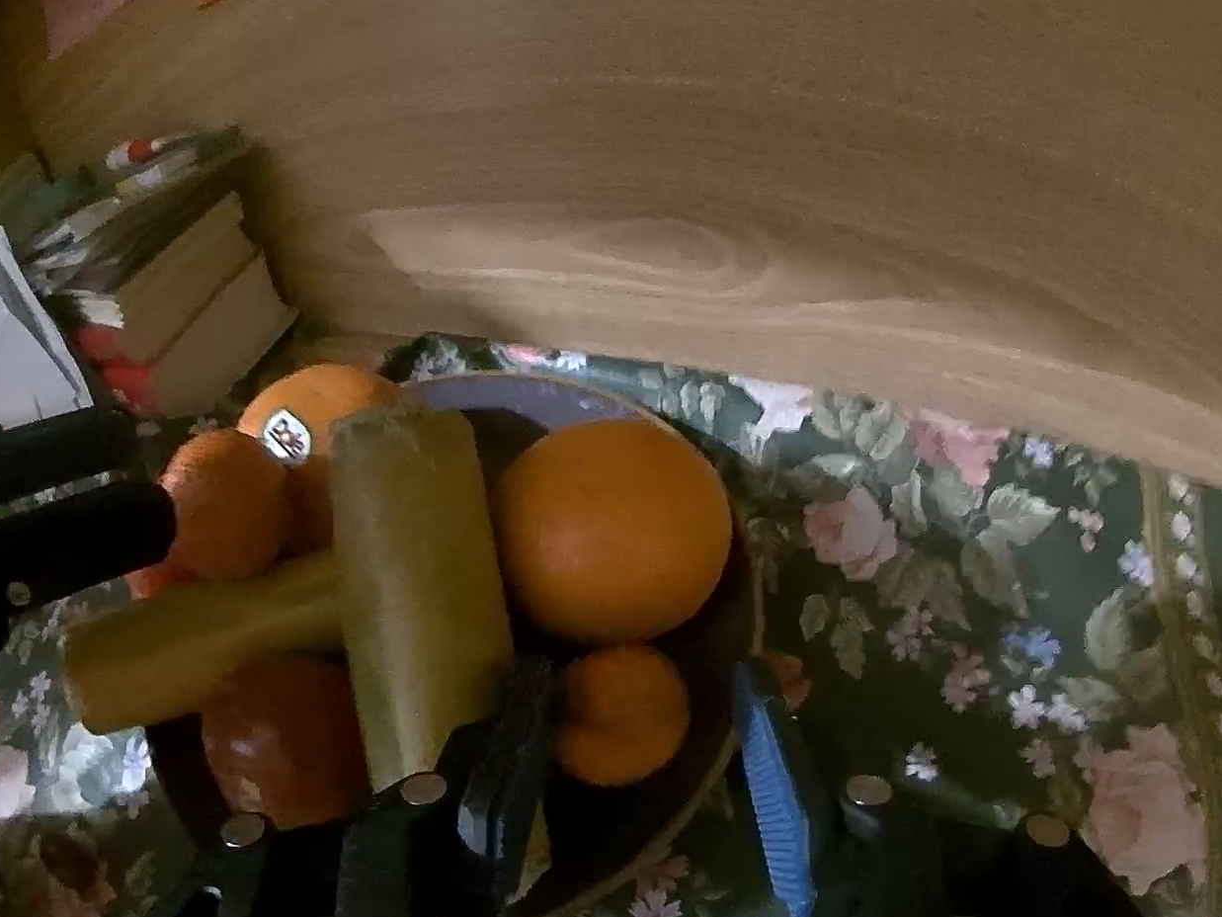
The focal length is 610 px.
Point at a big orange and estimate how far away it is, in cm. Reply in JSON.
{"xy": [610, 517], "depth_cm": 13.5}
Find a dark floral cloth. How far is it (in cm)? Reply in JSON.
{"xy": [1005, 624], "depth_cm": 17.6}
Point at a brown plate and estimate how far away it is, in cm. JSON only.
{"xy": [610, 833], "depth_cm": 12.5}
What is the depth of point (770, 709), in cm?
9.7
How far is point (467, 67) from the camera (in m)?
0.173
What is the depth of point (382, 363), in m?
0.240
